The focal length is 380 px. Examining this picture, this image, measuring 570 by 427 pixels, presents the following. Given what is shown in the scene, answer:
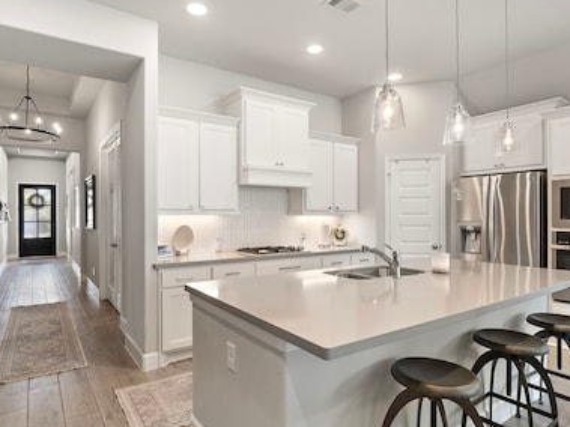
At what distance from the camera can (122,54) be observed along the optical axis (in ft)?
10.6

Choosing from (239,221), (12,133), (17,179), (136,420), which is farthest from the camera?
(17,179)

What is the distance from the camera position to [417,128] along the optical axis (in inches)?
198

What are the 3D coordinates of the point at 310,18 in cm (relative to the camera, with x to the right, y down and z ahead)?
(23, -176, 343)

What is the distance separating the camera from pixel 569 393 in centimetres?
287

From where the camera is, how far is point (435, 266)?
2.78 meters

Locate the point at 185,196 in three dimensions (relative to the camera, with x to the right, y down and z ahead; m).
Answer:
(-1.03, -0.18, 3.91)

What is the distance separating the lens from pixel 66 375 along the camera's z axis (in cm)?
315

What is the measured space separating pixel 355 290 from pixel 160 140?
2557 mm

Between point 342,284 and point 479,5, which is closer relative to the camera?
point 342,284

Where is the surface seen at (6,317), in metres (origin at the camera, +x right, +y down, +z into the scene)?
(-3.54, 1.33, 4.77)

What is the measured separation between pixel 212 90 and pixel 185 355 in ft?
9.69

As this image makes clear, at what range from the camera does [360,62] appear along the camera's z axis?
14.5 feet

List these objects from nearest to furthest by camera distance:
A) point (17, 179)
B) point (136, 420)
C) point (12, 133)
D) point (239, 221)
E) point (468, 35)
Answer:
point (136, 420), point (468, 35), point (239, 221), point (12, 133), point (17, 179)

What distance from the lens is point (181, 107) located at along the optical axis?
429 cm

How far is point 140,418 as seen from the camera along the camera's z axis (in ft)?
8.19

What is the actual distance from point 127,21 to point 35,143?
4.23 m

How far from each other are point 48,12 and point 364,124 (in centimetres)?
390

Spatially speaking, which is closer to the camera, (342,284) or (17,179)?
(342,284)

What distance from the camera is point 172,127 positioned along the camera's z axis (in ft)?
12.4

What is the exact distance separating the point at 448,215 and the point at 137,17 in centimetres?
408

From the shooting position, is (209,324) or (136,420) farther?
(136,420)

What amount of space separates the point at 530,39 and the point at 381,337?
394 cm
